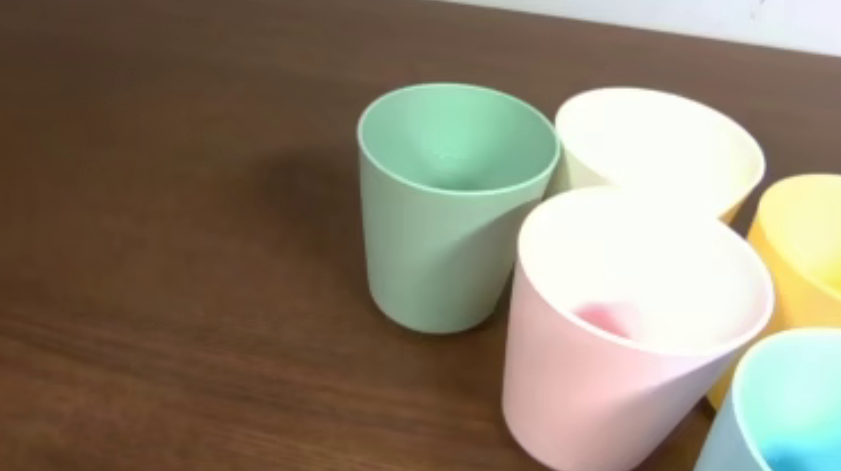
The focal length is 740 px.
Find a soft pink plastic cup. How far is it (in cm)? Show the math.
Pixel: (644, 284)
Edges: (509, 427), (694, 216)
Apparent size = √((694 − 509)² + (427 − 216)²) = 281 px
Actual size ≈ 9.7 cm
Distance from the camera = focal length × actual size ÷ apparent size = 740 × 9.7 ÷ 281 = 25.5 cm
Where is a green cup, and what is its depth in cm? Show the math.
Pixel: (456, 141)
Edges: (459, 84), (459, 329)
Apparent size = 329 − 84 = 245 px
Actual size ≈ 10.1 cm
Distance from the camera = focal length × actual size ÷ apparent size = 740 × 10.1 ÷ 245 = 30.5 cm
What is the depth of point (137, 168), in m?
0.397
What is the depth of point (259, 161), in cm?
40.5
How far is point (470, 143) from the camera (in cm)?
31.1
